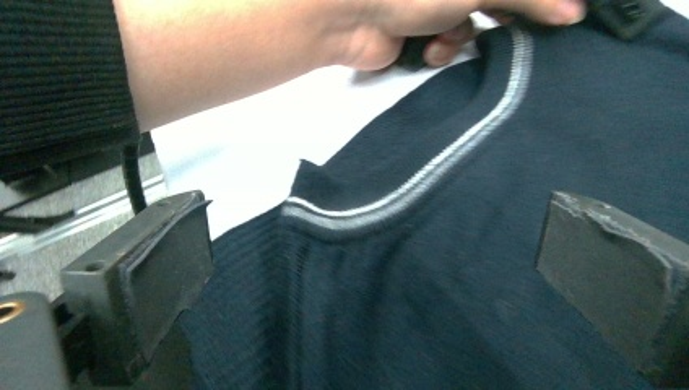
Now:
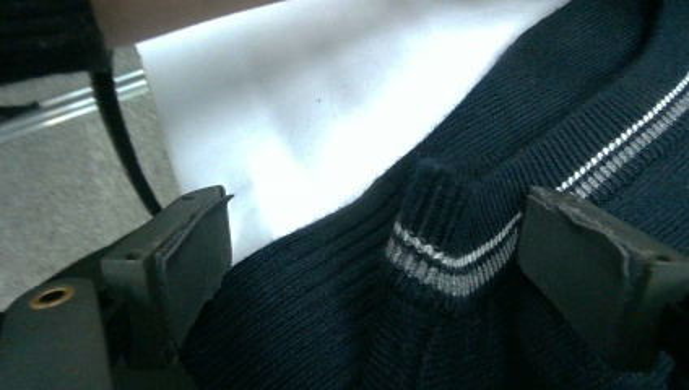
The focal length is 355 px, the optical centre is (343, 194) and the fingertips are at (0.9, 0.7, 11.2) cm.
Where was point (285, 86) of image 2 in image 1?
[248, 154]
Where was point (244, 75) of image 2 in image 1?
[223, 150]
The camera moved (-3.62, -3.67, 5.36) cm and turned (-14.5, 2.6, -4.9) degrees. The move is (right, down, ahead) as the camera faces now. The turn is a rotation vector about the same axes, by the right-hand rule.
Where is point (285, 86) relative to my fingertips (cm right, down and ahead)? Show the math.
In image 1: (248, 154)
Lens distortion: small
With the camera's turn undone = (248, 154) rotated by (14.5, -2.6, 4.9) degrees = (232, 47)
Parallax in x = 232 − 285 = -53 px
Pixels from centre = 232 − 343 = -111 px
Depth = (focal length × move right − pixels from centre × move ahead) ÷ parallax = (355 × (-3.62) − (-111) × 5.36) ÷ (-53) = (-1285.1 − (-594.96)) ÷ (-53) = -690.14 ÷ (-53) = 13.0 cm
Right of the camera = (x − centre x) × depth ÷ focal length = (285 − 343) × 13.0 ÷ 355 = -2.1 cm
Down from the camera = (y − centre y) × depth ÷ focal length = (86 − 194) × 13.0 ÷ 355 = -4.0 cm
Offset = (right, down, depth) − fingertips = (-2.1, -4.0, 13.0) − (0.9, 0.7, 11.2) = (-3.0, -4.7, 1.8) cm
Between the fingers? no
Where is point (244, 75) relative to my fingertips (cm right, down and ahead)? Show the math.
In image 1: (223, 150)
Lens distortion: small
With the camera's turn undone = (223, 150) rotated by (14.5, -2.6, 4.9) degrees = (204, 40)
Parallax in x = 204 − 244 = -40 px
Pixels from centre = 204 − 343 = -139 px
Depth = (focal length × move right − pixels from centre × move ahead) ÷ parallax = (355 × (-3.62) − (-139) × 5.36) ÷ (-40) = (-1285.1 − (-745.04)) ÷ (-40) = -540.06 ÷ (-40) = 13.5 cm
Right of the camera = (x − centre x) × depth ÷ focal length = (244 − 343) × 13.5 ÷ 355 = -3.8 cm
Down from the camera = (y − centre y) × depth ÷ focal length = (75 − 194) × 13.5 ÷ 355 = -4.5 cm
Offset = (right, down, depth) − fingertips = (-3.8, -4.5, 13.5) − (0.9, 0.7, 11.2) = (-4.7, -5.2, 2.3) cm
Between the fingers? no
